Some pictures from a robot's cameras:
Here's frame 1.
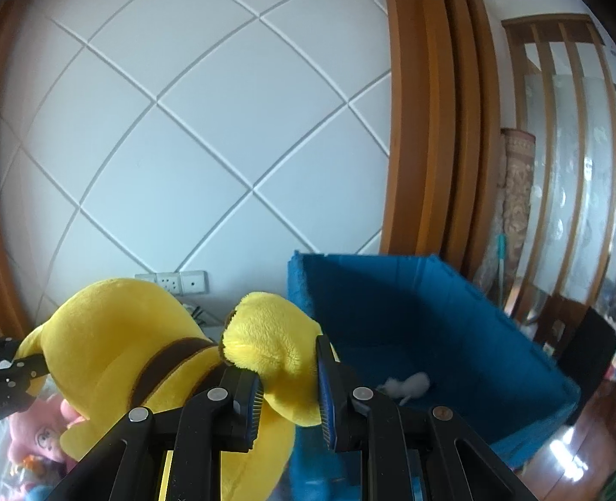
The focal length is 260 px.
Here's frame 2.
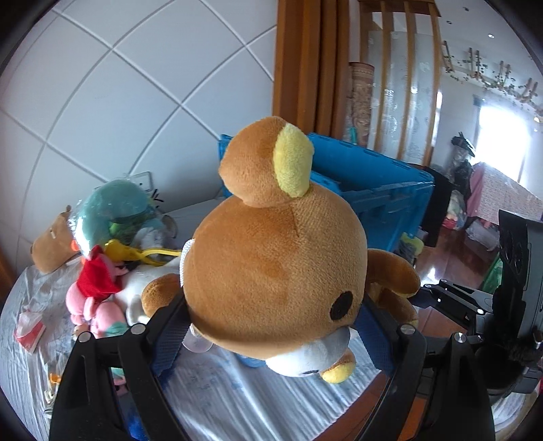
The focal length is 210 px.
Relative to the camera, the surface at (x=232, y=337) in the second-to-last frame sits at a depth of 98 mm.
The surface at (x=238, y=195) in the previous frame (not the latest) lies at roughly 774 mm from the camera.
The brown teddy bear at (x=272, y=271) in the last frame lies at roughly 77 mm from the camera.
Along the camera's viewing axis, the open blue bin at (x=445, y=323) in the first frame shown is 575 mm out.
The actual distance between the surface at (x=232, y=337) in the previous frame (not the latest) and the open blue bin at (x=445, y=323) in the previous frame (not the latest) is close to 622 mm.
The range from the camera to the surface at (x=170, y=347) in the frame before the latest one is 106 mm.
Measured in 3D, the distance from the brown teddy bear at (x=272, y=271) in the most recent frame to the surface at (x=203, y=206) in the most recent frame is 831 mm.
